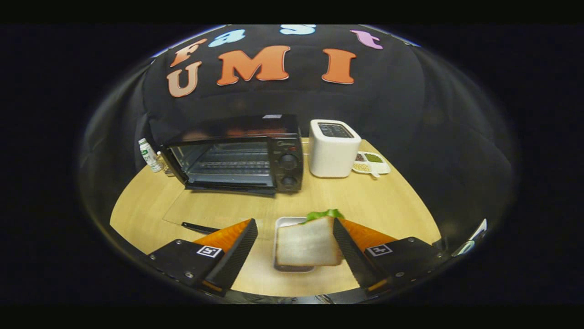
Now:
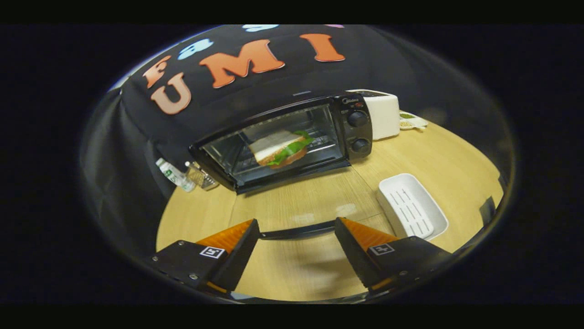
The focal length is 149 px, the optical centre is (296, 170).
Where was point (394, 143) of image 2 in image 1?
[335, 185]
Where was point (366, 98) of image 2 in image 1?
[322, 139]
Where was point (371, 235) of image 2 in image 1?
on the gripper
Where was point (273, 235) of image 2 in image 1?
[197, 227]
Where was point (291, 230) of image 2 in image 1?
[209, 228]
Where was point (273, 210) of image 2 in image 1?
[204, 209]
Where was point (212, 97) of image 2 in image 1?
[212, 92]
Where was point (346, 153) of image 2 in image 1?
[275, 184]
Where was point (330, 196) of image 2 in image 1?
[247, 214]
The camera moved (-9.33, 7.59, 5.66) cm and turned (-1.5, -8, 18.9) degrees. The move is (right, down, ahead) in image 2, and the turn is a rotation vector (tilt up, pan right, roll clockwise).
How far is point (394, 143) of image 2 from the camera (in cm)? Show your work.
In image 1: (335, 185)
Lens distortion: too large to triangulate
Estimated depth ≈ 32.3 cm
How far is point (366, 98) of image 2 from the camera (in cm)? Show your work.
In image 1: (322, 139)
Lens distortion: too large to triangulate
Estimated depth ≈ 28.1 cm
